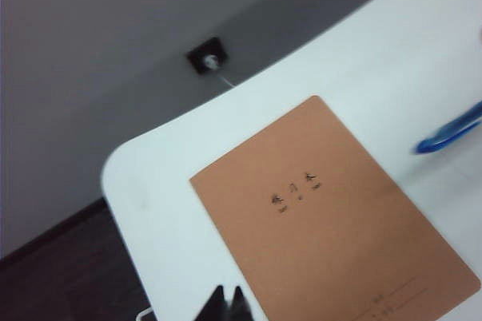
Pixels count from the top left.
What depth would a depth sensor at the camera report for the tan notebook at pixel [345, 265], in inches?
Looks like 13.7 inches.

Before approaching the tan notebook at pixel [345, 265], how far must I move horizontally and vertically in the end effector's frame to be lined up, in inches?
Move 3.4 inches right and 7.2 inches down.

